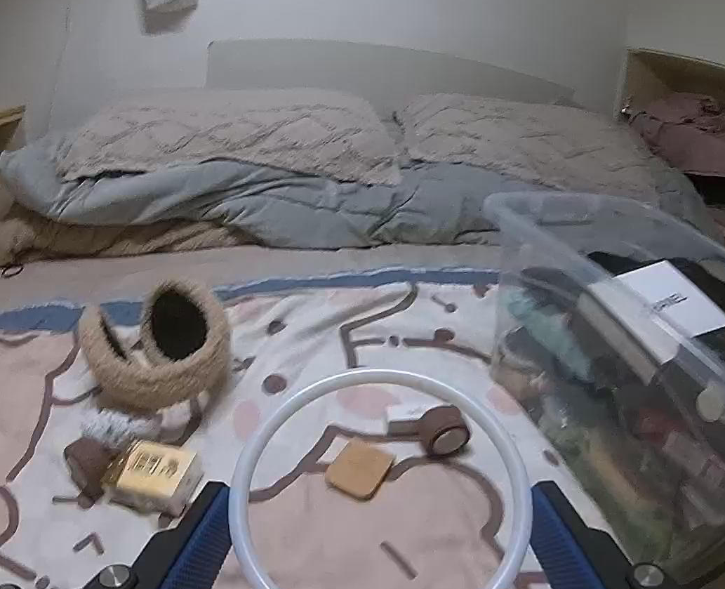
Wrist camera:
The picture puts the surface at 555,65 at a depth of 120.9 centimeters.
As far as I can tell, the surface at 127,260 is 70.6 centimeters from the camera.
Between the surface at 706,347 and the surface at 188,253, the one closer to the camera is the surface at 706,347.
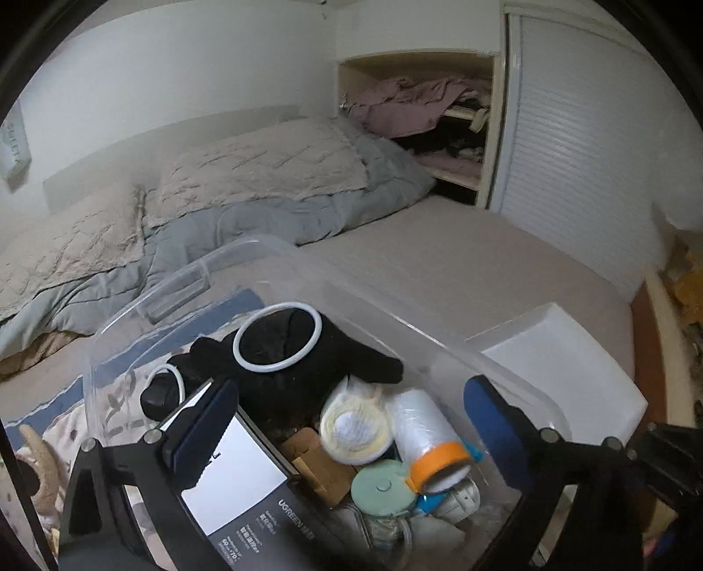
The picture puts the surface at 288,91 at a depth of 91.4 centimeters.
As far as I can tell, the surface at 233,264 is 29.5 centimeters from the camera.
Between the surface at 499,346 and the surface at 365,493, the one closer to the camera is the surface at 365,493.
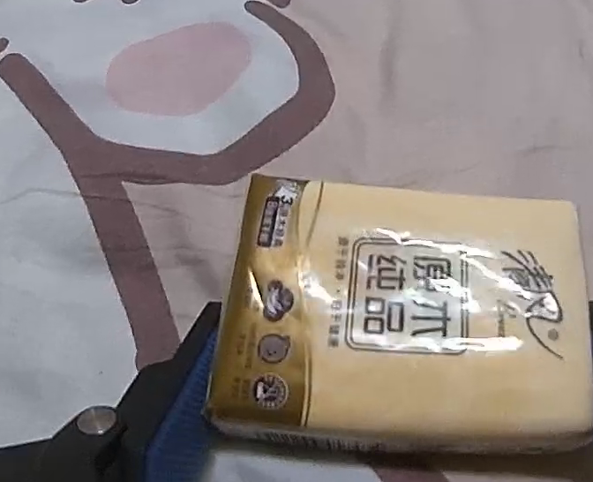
The picture puts the surface at 409,284 at a depth of 10.0 centimeters.
As far as I can tell, the surface at 317,145 is 14.7 centimeters from the camera.
Between the surface at 104,459 and the surface at 494,84, the one closer to the camera is the surface at 104,459.
